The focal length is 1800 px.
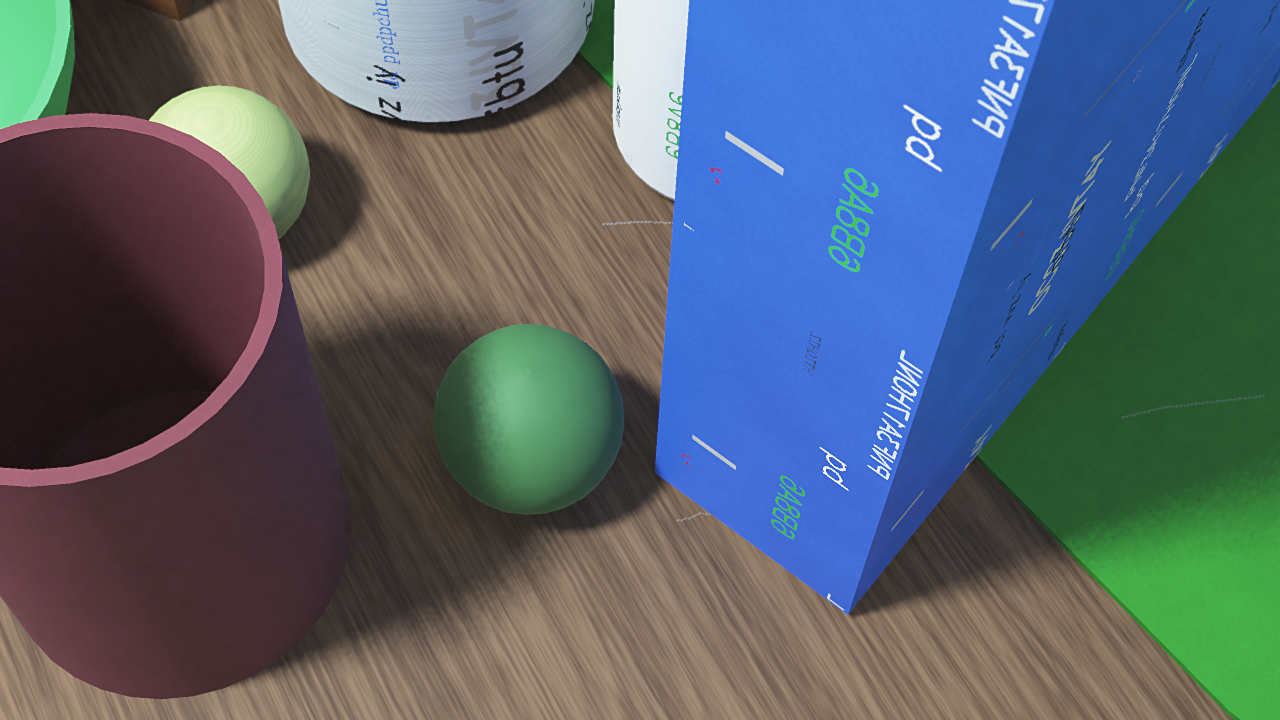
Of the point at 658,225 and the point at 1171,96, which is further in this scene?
the point at 658,225

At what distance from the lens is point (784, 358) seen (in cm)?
32.2

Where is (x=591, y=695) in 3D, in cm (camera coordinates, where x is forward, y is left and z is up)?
(37.7, 1.0, -7.0)

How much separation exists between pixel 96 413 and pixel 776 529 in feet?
0.50

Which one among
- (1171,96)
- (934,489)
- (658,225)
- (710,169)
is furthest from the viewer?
(658,225)

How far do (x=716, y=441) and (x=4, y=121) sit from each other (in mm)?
199

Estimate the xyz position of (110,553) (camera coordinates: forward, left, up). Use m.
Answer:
(0.310, 0.091, -0.033)

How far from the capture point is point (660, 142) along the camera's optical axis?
41.6cm

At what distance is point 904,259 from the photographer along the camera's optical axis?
0.899ft

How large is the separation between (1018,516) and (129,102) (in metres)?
0.24

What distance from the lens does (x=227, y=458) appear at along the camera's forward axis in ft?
1.00

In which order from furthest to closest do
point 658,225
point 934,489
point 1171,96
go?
point 658,225 → point 934,489 → point 1171,96

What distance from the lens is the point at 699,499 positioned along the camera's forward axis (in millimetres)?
394

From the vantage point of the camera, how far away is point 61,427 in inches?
15.50

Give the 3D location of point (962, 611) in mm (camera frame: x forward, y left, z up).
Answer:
(388, -70, -54)

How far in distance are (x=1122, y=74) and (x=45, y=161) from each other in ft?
0.62

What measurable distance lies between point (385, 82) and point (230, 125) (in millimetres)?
44

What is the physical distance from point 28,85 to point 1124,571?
0.917 feet

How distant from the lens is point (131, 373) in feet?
1.29

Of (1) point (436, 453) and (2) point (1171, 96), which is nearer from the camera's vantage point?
(2) point (1171, 96)

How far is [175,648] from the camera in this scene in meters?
0.35

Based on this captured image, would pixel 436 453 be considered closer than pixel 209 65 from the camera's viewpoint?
Yes

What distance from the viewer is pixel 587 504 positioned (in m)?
0.40
